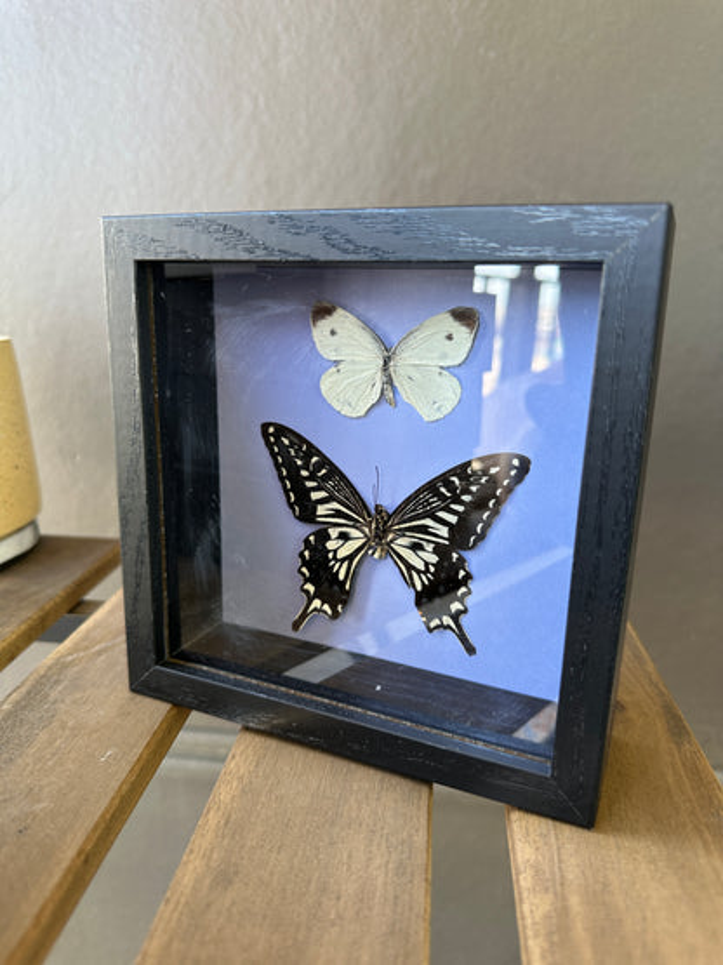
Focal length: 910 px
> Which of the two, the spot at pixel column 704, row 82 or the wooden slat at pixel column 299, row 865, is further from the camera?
The spot at pixel column 704, row 82.
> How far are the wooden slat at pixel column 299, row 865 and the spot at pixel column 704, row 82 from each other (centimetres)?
Approximately 29.9 centimeters.
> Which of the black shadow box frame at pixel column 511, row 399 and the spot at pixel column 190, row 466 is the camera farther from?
The spot at pixel column 190, row 466.
